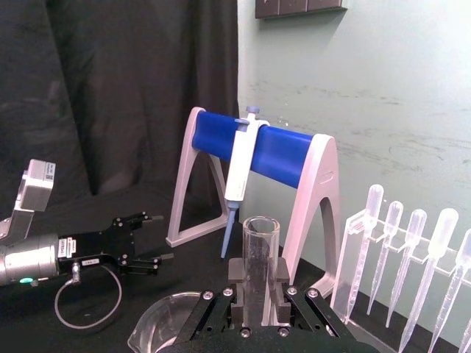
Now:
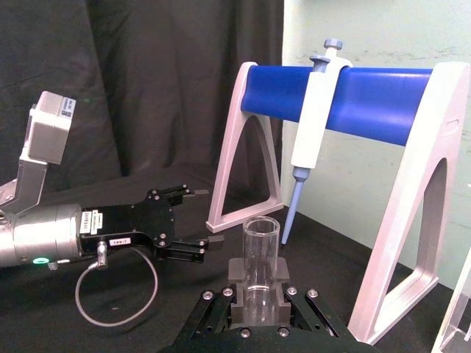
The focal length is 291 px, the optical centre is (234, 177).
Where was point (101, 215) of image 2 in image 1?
[74, 241]
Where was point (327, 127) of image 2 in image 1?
[251, 169]
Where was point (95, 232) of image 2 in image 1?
[70, 256]
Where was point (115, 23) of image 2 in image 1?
[83, 60]
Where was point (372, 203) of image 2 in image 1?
[316, 213]
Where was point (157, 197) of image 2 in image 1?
[120, 224]
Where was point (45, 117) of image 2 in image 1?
[35, 181]
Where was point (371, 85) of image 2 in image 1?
[278, 142]
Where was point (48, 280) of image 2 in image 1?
[29, 294]
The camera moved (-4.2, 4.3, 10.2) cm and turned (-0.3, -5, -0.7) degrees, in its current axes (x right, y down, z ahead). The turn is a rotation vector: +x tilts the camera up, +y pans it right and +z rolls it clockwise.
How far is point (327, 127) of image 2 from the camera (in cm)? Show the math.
In image 1: (251, 169)
Lens distortion: small
Without the rotation = (251, 169) rotated by (0.3, 5, 0.7) degrees = (277, 168)
Shift in x = 277 - 327 = -50 px
Pixels from centre = 277 - 234 = 43 px
Depth = (focal length · move right - pixels from centre · move ahead) / shift = (291 · (-4.2) - 43 · 10.2) / (-50) = (-1222.2 - 438.6) / (-50) = -1660.8 / (-50) = 33.2 cm
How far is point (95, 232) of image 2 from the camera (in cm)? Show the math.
In image 1: (70, 256)
Lens distortion: small
Without the rotation = (70, 256) rotated by (0.3, 5, 0.7) degrees = (101, 249)
Shift in y = 249 - 232 = 17 px
Pixels from centre = 249 - 177 = 72 px
Depth = (focal length · move down - pixels from centre · move ahead) / shift = (291 · 4.3 - 72 · 10.2) / 17 = (1251.3 - 734.4) / 17 = 516.9 / 17 = 30.4 cm
